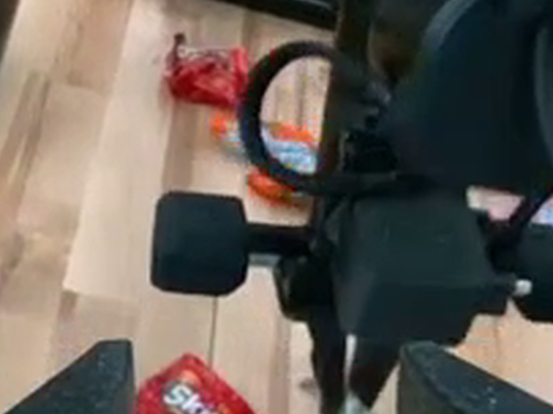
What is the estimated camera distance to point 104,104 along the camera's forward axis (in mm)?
591

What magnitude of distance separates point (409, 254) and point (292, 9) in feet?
1.486

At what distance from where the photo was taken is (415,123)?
10.57 inches

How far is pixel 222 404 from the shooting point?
44.9cm

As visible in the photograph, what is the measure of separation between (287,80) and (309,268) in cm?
33.0

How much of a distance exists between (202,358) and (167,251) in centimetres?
13.9

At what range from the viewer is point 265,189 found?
0.578 meters

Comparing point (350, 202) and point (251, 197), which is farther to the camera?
point (251, 197)

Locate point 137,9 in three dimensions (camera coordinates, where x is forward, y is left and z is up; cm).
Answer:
(67.7, 10.8, 15.2)

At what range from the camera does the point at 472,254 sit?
12.38 inches

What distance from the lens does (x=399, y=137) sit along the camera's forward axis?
27.7cm

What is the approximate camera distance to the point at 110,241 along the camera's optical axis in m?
0.510

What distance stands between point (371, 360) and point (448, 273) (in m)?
0.092

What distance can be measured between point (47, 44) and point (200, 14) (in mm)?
135

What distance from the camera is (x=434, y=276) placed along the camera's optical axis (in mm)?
307

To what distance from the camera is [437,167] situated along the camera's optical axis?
0.909 ft

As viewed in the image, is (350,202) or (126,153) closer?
(350,202)

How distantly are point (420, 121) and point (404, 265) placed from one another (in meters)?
0.061

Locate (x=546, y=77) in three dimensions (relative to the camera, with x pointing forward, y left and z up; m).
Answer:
(0.265, -0.077, 0.037)

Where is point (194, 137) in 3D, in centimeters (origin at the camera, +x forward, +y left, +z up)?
(59.5, 5.6, 4.7)
